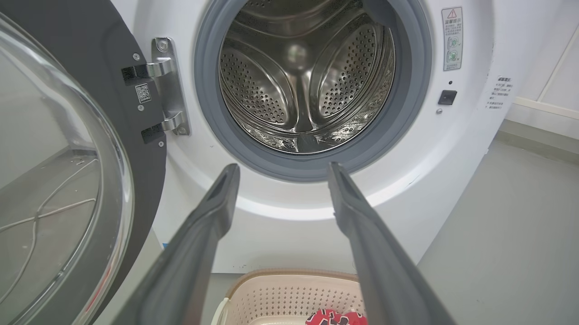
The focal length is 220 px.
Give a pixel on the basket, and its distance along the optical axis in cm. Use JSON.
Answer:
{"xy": [289, 293], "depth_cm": 47.2}

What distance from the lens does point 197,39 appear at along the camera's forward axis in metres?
0.300

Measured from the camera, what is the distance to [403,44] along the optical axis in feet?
1.048

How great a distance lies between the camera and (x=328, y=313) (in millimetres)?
465

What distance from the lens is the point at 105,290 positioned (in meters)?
0.200

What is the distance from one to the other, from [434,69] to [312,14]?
0.413 m

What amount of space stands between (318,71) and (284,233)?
0.495 meters

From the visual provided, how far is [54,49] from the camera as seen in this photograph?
0.597 feet

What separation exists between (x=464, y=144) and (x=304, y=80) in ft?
1.565

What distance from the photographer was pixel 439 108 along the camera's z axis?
1.156ft

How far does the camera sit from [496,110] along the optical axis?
0.334 m

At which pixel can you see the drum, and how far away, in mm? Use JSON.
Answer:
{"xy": [307, 81], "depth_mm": 712}

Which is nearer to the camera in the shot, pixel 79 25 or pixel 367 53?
pixel 79 25

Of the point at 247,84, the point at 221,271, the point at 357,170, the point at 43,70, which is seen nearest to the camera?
the point at 43,70

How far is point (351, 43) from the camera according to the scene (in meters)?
0.659

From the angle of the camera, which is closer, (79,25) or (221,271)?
(79,25)

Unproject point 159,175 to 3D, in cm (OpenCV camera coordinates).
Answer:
(-18.3, 2.8, 32.1)

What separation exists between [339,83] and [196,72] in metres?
0.511

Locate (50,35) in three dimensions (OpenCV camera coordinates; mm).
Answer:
(-200, -103, 177)
